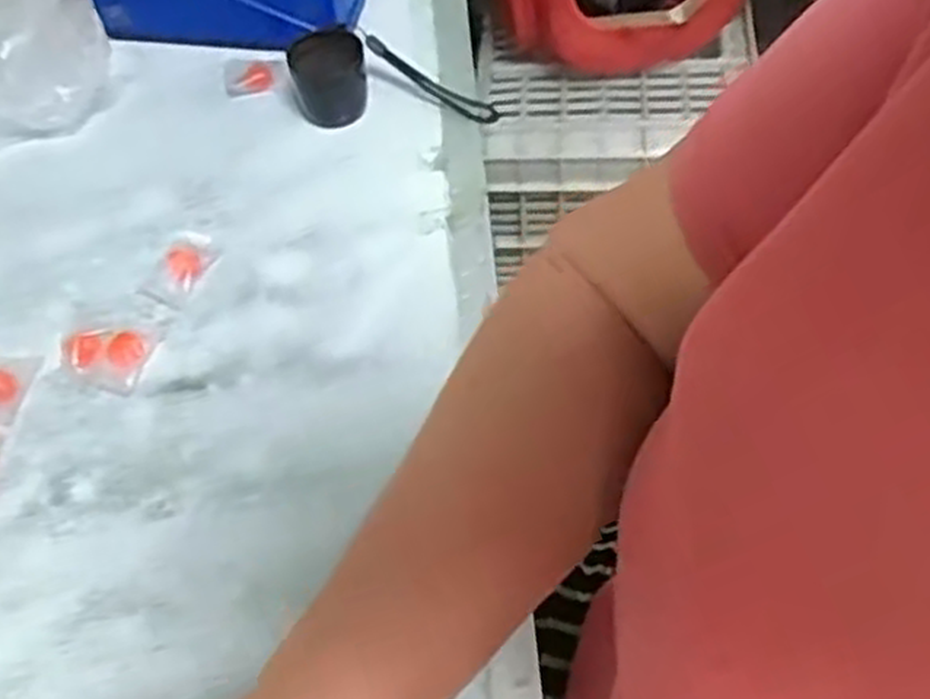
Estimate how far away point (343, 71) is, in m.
0.640
